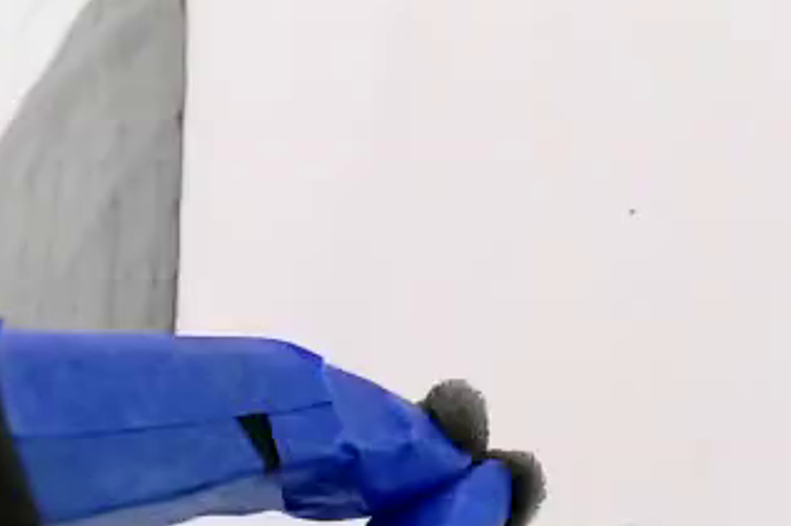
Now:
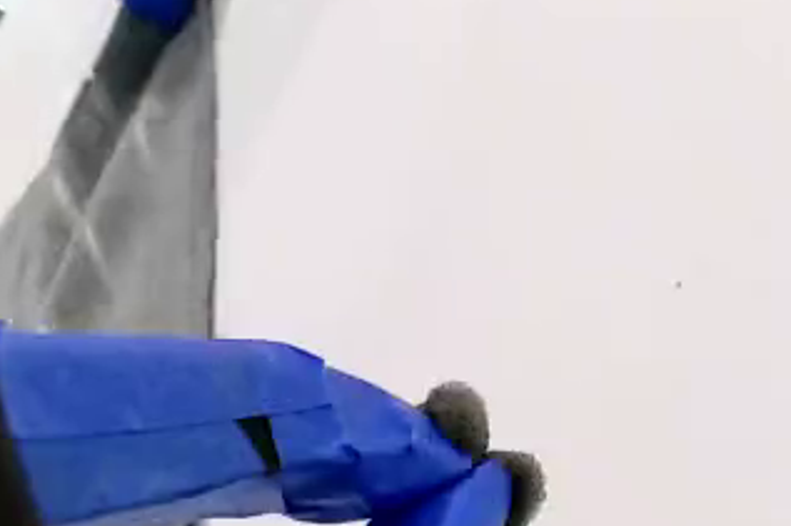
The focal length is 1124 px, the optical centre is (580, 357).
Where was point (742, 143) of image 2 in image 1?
[681, 62]
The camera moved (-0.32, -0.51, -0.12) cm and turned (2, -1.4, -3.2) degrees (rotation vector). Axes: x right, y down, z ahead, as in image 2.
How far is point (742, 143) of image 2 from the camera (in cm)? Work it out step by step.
In image 1: (681, 62)
Lens distortion: small
With the camera's turn undone = (681, 62) rotated by (-2, 1.4, 3.2) degrees = (723, 110)
Disparity in y = 110 - 143 = -33 px
Pixels from centre = 110 - 357 = -247 px
Depth = (focal length * move down - pixels from centre * move ahead) / disparity = (1124 * (-0.51) - (-247) * (-0.12)) / (-33) = (-573.24 - 29.64) / (-33) = -602.88 / (-33) = 18.3 cm
